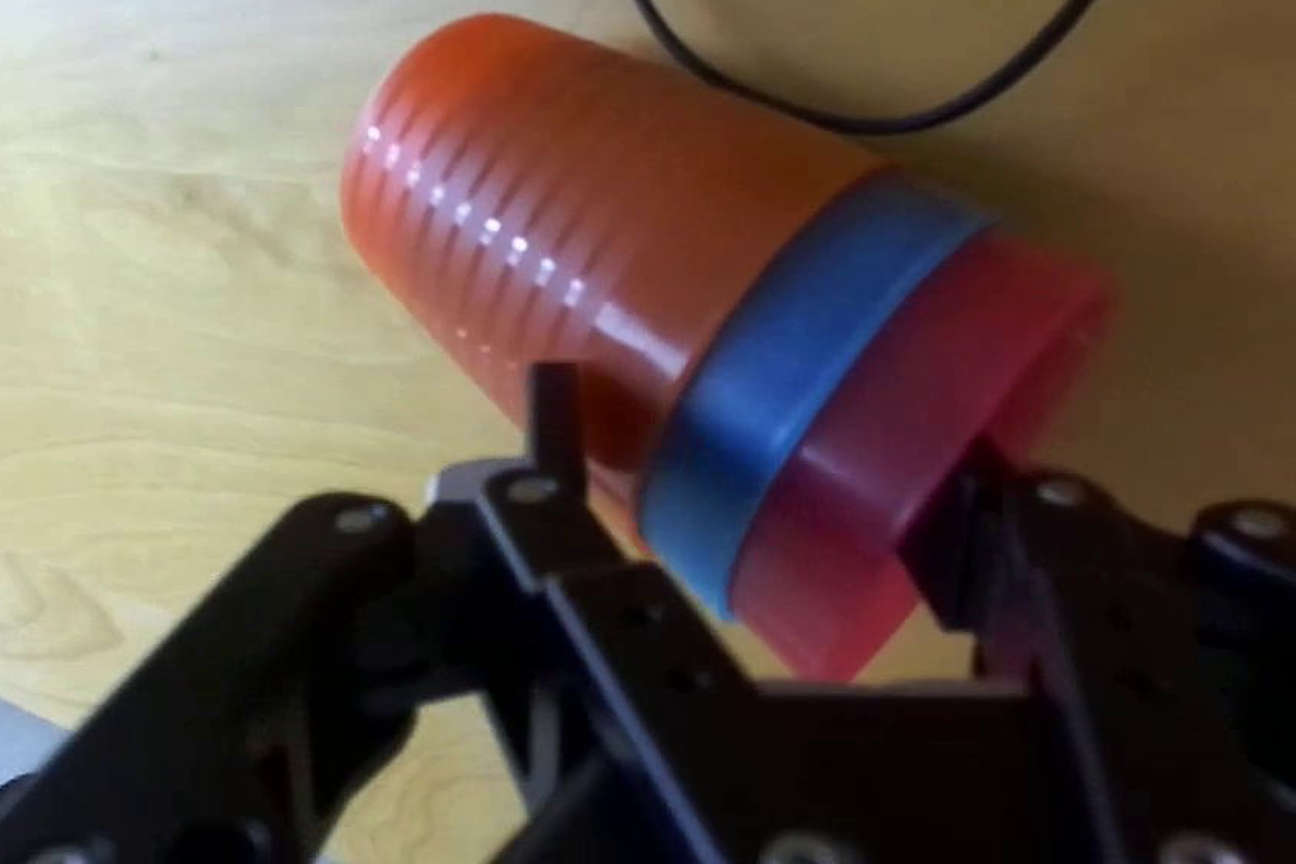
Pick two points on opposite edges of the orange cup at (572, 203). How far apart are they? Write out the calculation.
Actual size ≈ 6.1 cm
Edge pixels: (458, 362), (670, 69)
Apparent size = √((670 − 458)² + (362 − 69)²) = 362 px
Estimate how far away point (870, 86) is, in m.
0.200
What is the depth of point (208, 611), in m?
0.102
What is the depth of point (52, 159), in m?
0.329
